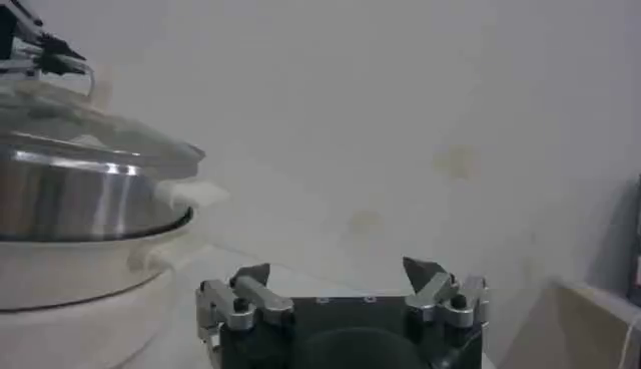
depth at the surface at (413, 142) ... 0.645 meters
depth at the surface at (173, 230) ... 0.320 meters
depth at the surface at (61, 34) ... 0.649 meters
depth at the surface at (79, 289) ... 0.257 meters
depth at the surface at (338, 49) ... 0.626 meters
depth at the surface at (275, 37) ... 0.629 meters
